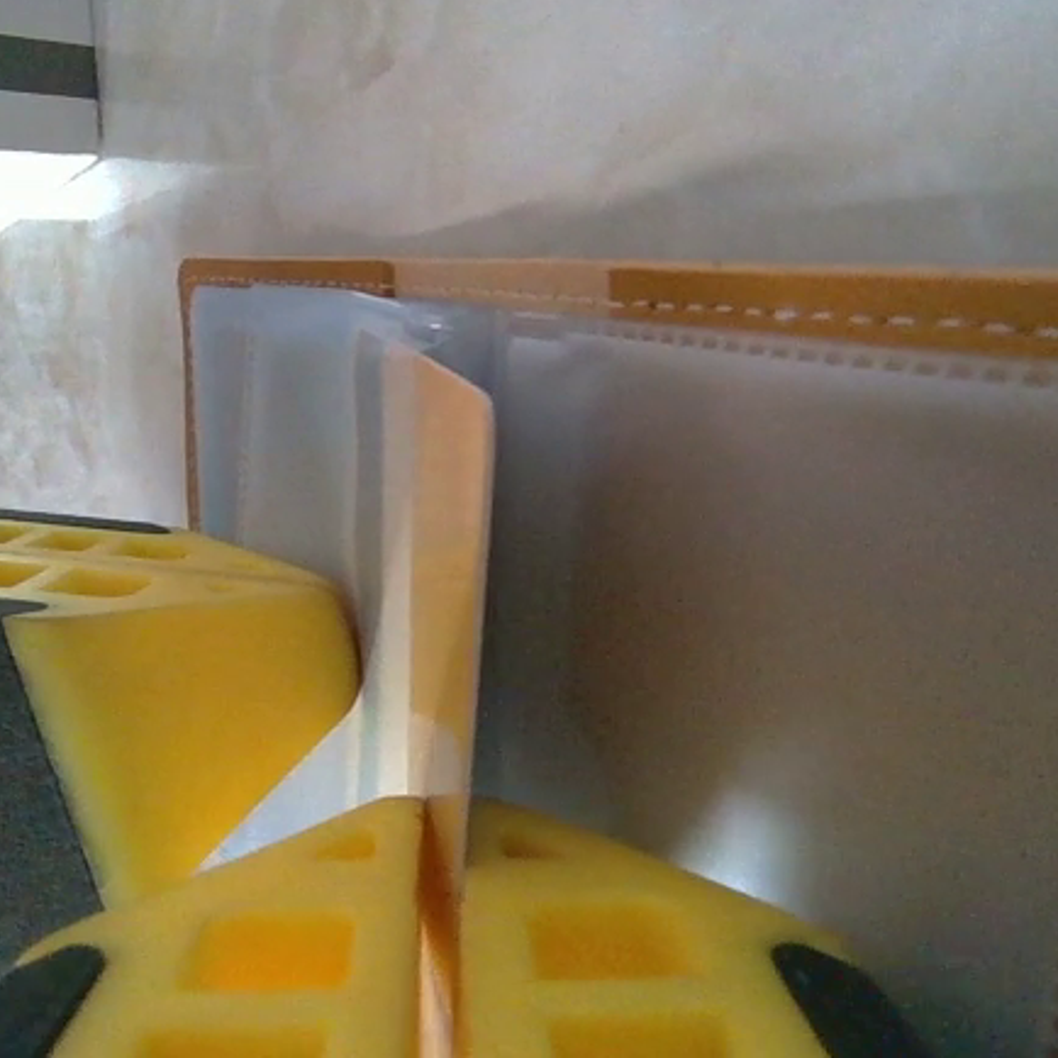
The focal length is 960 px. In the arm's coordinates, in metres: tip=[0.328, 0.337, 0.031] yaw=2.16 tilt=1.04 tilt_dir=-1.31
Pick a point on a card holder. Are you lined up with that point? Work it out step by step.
Card holder: at (827, 593)
Going straight down, the gripper lands at: (576, 799)
Offset right in the picture ~ 0.027 m
Offset up in the picture ~ 0.029 m
Picture right, in the arm's axes = (cos(yaw), sin(yaw)) = (cos(2.16), sin(2.16)) = (-0.556, 0.831)
Picture up, in the arm's axes = (-sin(yaw), cos(yaw)) = (-0.831, -0.556)
Move = offset right * picture right + offset up * picture up = 0.027 * (-0.556, 0.831) + 0.029 * (-0.831, -0.556) = (-0.039, 0.006) m
New position = tip + move = (0.328, 0.337) + (-0.039, 0.006) = (0.289, 0.343) m
Distance to move = sqrt((-0.039)**2 + 0.006**2) = 0.039 m
Lined up (within 0.02 m)? 0.039 >= 0.02, so no
